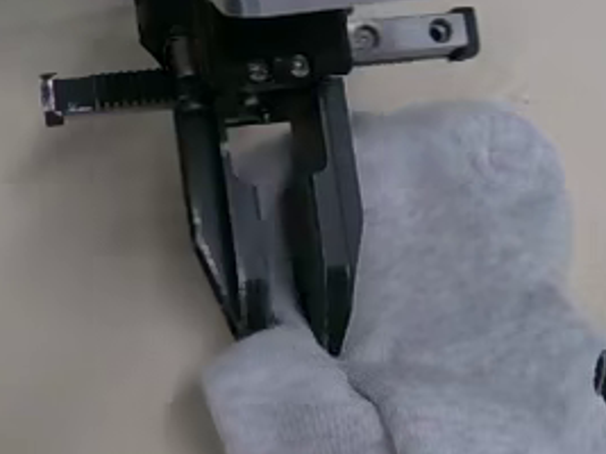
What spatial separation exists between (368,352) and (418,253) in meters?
0.04

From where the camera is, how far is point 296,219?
0.23 meters

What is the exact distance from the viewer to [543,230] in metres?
0.25

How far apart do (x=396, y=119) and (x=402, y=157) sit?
0.02 metres

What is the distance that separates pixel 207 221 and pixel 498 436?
8.6cm

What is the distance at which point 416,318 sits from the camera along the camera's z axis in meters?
0.23

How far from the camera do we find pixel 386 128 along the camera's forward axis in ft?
0.87

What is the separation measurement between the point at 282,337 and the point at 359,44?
3.11 inches

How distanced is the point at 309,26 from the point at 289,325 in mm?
73

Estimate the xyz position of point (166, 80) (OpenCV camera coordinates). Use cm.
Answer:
(-3.6, -3.8, 23.4)

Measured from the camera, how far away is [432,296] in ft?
0.77

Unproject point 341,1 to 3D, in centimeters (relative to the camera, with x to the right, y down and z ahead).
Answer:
(0.7, -4.4, 17.8)

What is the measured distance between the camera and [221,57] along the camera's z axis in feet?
0.68

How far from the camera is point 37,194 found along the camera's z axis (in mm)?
258

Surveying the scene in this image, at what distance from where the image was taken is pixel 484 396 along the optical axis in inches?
8.48

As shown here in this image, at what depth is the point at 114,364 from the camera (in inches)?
8.54

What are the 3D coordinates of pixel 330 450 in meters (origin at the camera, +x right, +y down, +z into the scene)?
(0.006, 0.051, 0.203)

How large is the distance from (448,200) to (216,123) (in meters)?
0.07
